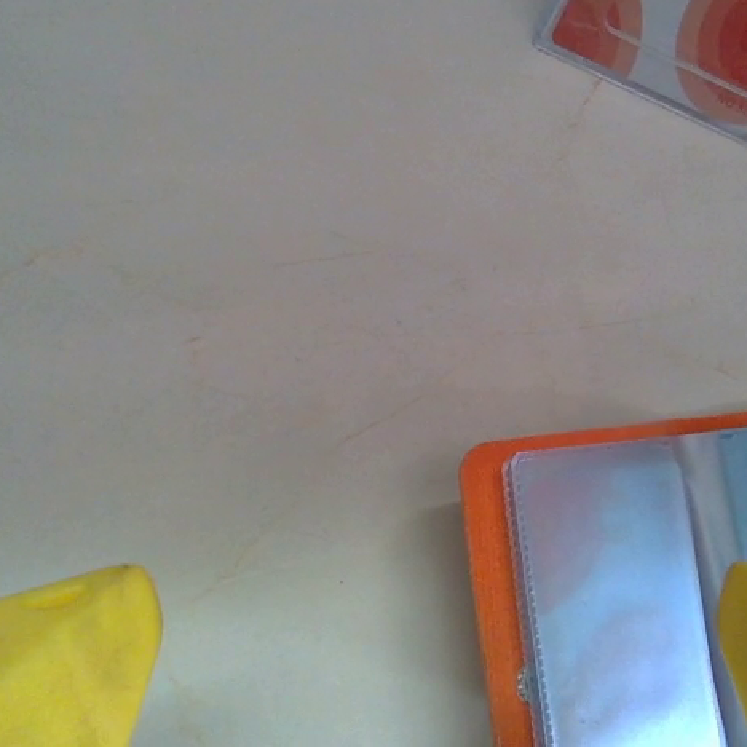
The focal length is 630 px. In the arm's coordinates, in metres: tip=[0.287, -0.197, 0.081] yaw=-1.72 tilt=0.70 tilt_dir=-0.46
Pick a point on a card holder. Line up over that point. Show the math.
Card holder: pixel (618, 588)
Going straight down, the gripper lands at: (372, 557)
Error right in the picture ≈ 0.059 m
Error up in the picture ≈ -0.007 m
Picture right, in the arm's axes = (cos(yaw), sin(yaw)) = (cos(-1.72), sin(-1.72)) = (-0.149, -0.989)
Picture up, in the arm's axes = (-sin(yaw), cos(yaw)) = (0.989, -0.149)
Move = error right · picture right + error up · picture up = 0.059 · (-0.149, -0.989) + (-0.007) · (0.989, -0.149) = (-0.016, -0.057) m
Goal = tip + move = (0.287, -0.197) + (-0.016, -0.057) = (0.271, -0.254) m
Distance to move = √((-0.016)² + (-0.057)²) = 0.059 m
Lined up to begin with (within 0.02 m)? 0.059 ≥ 0.02, so no
